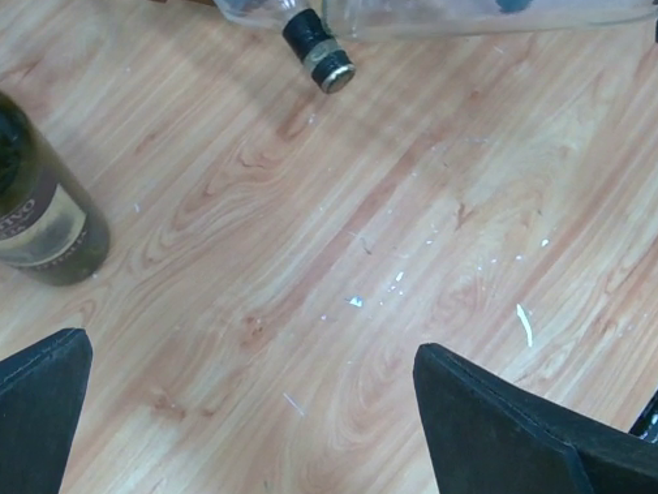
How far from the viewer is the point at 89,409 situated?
40.0cm

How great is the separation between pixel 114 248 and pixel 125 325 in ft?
0.21

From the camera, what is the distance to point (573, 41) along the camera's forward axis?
21.46 inches

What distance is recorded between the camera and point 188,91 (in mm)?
477

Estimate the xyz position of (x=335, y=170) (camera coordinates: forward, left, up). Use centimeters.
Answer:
(47.9, -0.4, 6.4)

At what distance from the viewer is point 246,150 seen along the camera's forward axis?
1.547 ft

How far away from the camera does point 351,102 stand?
497 millimetres

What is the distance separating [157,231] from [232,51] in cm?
17.4

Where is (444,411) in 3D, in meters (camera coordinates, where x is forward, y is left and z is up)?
(0.127, -0.025, -0.036)

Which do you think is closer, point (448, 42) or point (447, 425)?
point (447, 425)

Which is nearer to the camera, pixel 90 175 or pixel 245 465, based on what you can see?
pixel 245 465

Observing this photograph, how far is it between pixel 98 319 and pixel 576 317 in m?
0.38

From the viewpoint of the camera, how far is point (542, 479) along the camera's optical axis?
8.6cm

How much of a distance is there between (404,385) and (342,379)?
4.9 cm

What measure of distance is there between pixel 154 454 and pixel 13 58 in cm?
35.5

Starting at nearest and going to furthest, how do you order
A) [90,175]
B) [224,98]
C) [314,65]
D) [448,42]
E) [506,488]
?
[506,488], [314,65], [90,175], [224,98], [448,42]

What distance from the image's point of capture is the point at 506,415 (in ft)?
0.32

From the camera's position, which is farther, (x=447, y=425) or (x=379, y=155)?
(x=379, y=155)

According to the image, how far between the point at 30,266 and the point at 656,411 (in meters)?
0.48

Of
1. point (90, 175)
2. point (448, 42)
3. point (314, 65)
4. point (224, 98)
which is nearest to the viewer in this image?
point (314, 65)

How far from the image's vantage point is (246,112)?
480mm

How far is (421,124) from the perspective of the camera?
0.50 m

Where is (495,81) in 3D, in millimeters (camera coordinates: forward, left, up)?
(522, -143, 144)
